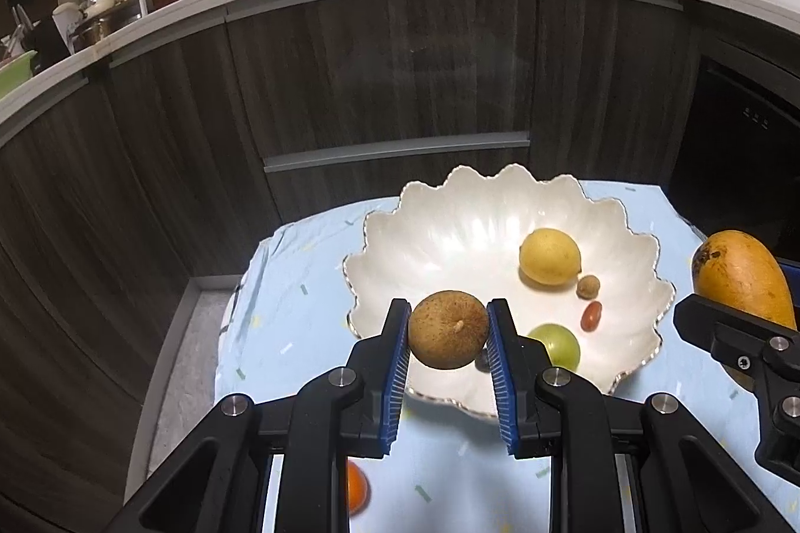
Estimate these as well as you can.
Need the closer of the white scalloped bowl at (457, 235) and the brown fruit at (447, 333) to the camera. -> the brown fruit
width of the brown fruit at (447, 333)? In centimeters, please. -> 2.5 centimeters
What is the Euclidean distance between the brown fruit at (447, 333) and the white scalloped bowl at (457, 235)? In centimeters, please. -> 29.1 centimeters
